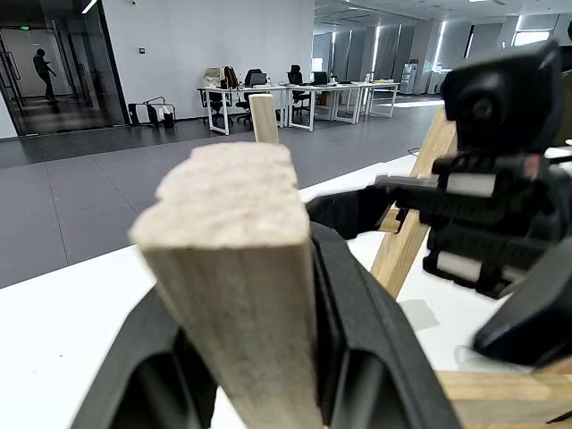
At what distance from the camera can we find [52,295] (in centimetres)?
34.3

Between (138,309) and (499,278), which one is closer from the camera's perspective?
(138,309)

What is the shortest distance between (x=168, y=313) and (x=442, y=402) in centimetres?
5.6

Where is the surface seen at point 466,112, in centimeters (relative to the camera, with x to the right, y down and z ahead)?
(8.7, -5.5, 13.1)

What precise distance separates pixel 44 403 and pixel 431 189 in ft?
1.14

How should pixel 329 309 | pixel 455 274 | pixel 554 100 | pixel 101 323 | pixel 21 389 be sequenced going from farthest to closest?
pixel 101 323
pixel 21 389
pixel 455 274
pixel 554 100
pixel 329 309

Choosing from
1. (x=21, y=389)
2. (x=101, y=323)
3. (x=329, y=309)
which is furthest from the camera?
(x=101, y=323)

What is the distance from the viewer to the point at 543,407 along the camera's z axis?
10.0 centimetres

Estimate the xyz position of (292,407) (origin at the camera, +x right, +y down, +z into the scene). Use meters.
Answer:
(0.002, 0.050, 0.074)

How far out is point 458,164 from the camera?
13.9cm

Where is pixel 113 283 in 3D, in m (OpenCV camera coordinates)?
(-0.230, 0.076, 0.363)

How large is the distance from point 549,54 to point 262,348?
0.16 m

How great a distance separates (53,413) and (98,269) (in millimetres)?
207

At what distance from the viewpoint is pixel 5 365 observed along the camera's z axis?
25.6 cm

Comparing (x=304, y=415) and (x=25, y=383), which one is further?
(x=25, y=383)

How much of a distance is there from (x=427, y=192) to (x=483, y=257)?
0.141ft

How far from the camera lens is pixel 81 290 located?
0.35 meters

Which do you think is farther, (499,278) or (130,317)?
(499,278)

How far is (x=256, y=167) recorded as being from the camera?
0.07 m

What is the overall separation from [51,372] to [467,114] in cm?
38.5

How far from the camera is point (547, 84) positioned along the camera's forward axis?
4.36 inches

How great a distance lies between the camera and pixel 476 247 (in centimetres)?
13.6

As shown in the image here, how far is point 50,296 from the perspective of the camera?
34.1 centimetres
